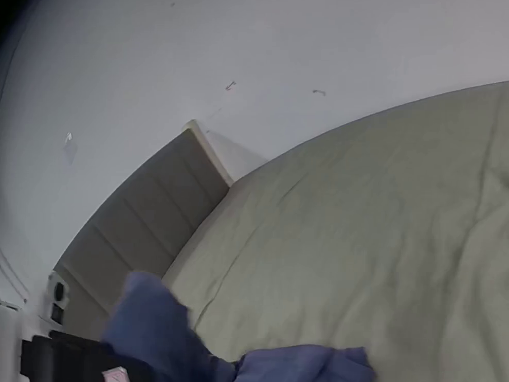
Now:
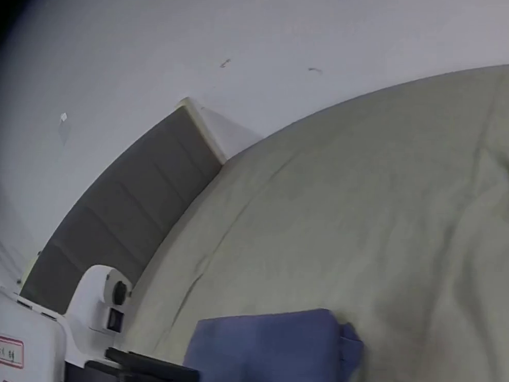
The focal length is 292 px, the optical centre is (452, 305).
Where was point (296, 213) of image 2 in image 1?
[307, 236]
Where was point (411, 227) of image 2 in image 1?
[419, 250]
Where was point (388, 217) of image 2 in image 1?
[397, 240]
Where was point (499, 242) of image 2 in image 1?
[505, 263]
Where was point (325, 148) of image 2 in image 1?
[332, 171]
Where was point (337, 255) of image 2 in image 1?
[349, 278]
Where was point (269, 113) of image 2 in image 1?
[276, 136]
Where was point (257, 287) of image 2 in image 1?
[271, 310]
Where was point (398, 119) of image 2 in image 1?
[402, 141]
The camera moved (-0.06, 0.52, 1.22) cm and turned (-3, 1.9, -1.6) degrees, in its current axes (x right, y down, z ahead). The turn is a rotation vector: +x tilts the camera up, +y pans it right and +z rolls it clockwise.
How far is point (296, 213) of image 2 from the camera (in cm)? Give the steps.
In image 1: (307, 236)
Lens distortion: too large to triangulate
Estimated depth ≈ 41.5 cm
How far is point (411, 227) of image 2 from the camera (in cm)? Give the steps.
In image 1: (419, 250)
Lens distortion: small
Without the rotation = (419, 250) rotated by (3, -1.9, 1.6) degrees = (411, 233)
Shift in y = 233 - 227 = 6 px, too small to triangulate
Estimated depth ≈ 32.6 cm
